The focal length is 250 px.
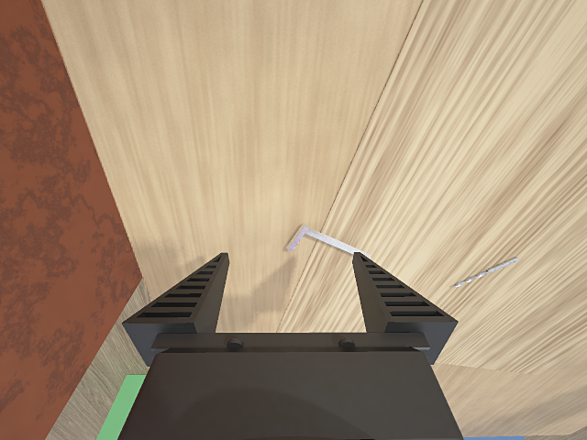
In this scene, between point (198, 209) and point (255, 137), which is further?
point (198, 209)

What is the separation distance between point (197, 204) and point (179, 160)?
0.029 meters

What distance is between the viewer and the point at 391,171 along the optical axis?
14.8 cm

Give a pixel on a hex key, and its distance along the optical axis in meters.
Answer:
(322,237), 0.168 meters

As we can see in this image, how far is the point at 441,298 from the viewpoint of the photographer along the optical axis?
0.216 m

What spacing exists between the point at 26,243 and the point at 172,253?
34.1 cm

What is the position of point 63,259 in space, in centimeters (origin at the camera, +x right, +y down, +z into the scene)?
(-38.1, 6.6, 42.1)

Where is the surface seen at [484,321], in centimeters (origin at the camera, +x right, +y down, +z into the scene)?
(17.9, 9.5, 23.7)

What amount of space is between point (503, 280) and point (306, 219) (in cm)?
17.4

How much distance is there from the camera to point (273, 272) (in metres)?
0.192

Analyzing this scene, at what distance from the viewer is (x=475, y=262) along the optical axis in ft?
0.633

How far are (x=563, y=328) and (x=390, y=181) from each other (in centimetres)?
26.5

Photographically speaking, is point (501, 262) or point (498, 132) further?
point (501, 262)

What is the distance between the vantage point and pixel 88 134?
18.29 inches

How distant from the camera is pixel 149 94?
0.122 m

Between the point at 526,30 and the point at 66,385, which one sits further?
the point at 66,385

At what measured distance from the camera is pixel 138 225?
0.163 meters

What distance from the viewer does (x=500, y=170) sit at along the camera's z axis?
15.0 centimetres
